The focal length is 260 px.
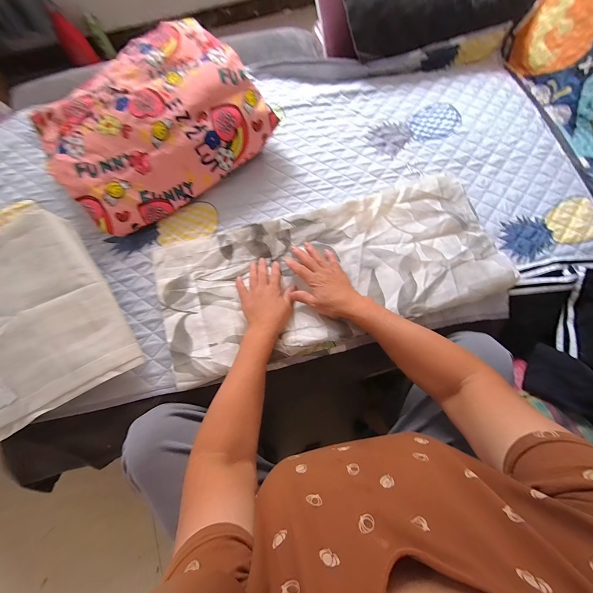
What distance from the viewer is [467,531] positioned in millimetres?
207

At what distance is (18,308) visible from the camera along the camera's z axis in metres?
0.432

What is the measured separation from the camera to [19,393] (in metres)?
0.422

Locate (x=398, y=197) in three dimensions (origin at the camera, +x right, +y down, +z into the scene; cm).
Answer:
(22.8, -22.2, 58.3)

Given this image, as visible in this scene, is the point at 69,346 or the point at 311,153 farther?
the point at 311,153

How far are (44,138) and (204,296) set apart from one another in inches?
19.65

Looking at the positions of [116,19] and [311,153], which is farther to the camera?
[116,19]

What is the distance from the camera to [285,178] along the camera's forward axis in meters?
0.631

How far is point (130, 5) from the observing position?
4.791 ft

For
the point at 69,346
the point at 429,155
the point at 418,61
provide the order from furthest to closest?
the point at 418,61 → the point at 429,155 → the point at 69,346

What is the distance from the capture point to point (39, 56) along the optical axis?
1220 millimetres

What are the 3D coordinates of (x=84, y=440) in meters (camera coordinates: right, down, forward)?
(-0.406, 0.276, 0.489)

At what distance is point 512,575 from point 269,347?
349mm

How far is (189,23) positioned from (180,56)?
0.344 feet

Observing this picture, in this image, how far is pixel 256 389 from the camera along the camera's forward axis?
403 mm

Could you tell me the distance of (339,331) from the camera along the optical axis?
19.42 inches

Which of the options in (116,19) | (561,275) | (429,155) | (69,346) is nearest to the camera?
(69,346)

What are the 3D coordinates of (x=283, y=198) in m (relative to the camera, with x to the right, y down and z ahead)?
(-0.031, -0.233, 0.616)

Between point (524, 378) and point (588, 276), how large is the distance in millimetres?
231

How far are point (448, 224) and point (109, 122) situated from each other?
28.88 inches

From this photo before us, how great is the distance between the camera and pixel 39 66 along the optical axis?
4.062 feet

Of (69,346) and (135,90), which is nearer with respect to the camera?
(69,346)

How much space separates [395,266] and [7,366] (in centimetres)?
71.1
